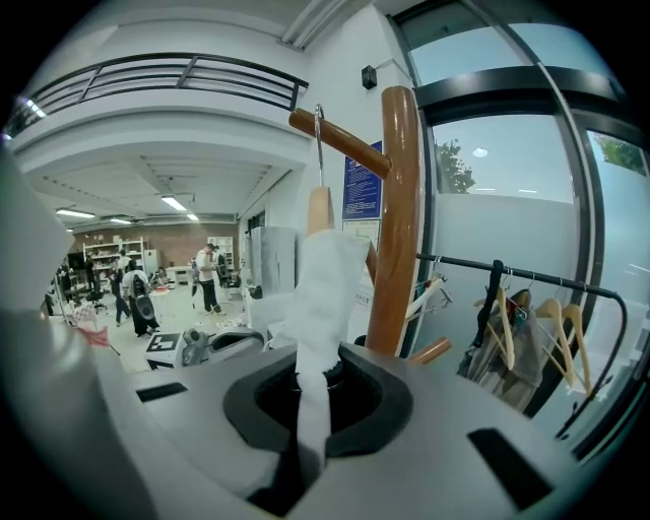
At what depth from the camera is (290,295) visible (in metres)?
1.617

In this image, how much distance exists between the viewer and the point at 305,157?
1.406 metres

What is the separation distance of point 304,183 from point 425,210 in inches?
45.99

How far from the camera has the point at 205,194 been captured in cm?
286.7

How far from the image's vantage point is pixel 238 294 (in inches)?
176.89

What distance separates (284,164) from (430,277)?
5.476ft

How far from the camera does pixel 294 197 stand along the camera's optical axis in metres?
1.670

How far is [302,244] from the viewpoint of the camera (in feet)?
5.018

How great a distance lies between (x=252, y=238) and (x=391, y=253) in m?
1.792

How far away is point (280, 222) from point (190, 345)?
2009 mm

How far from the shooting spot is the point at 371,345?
0.143 meters

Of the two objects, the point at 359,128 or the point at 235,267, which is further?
the point at 235,267

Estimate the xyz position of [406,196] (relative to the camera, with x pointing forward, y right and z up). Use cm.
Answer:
(10.4, 6.4, 5.3)

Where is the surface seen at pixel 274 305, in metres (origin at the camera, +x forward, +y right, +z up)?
(1.471, -0.486, -0.399)

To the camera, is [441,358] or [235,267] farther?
[235,267]

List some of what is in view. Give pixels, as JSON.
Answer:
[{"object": "clothes rail", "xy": [548, 278]}]

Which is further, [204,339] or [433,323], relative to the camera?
[433,323]

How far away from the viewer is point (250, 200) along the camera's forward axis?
343.6cm
